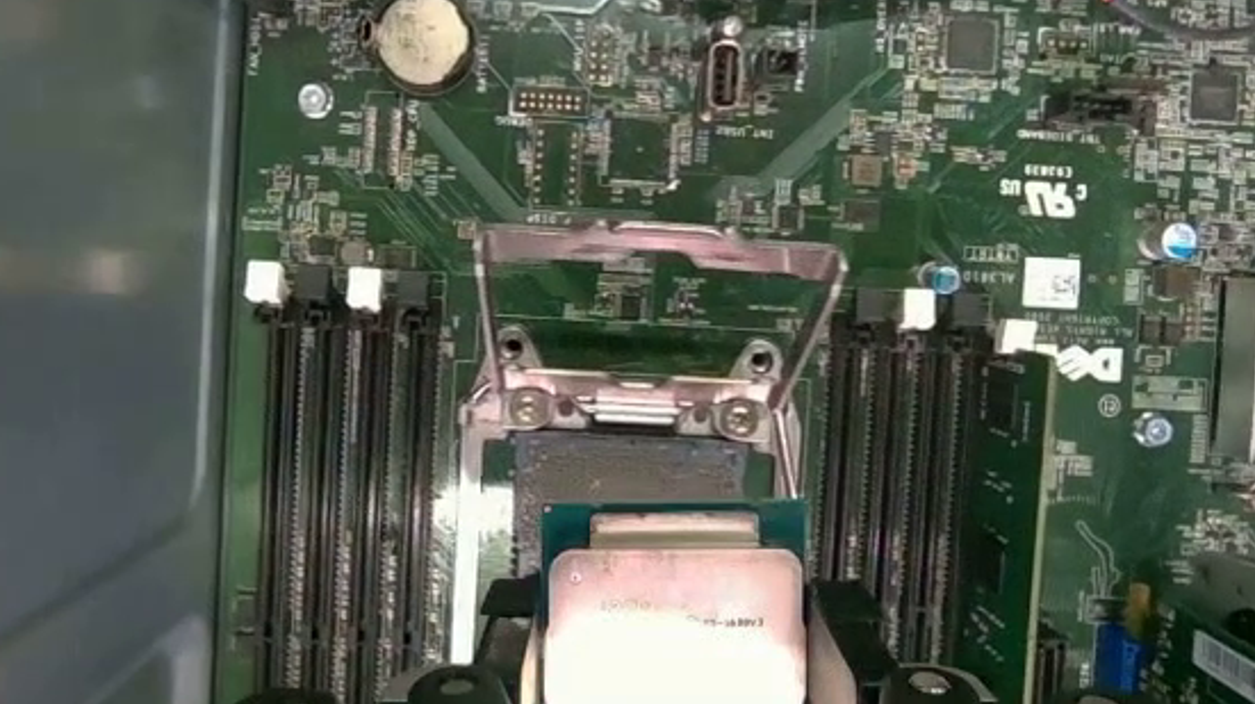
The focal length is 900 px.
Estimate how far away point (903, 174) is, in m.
0.206
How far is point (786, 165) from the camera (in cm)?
20.6
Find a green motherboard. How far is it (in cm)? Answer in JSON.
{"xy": [982, 201], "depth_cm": 20.7}
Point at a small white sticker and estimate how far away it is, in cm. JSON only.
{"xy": [1048, 279], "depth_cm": 20.8}
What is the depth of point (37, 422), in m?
0.137
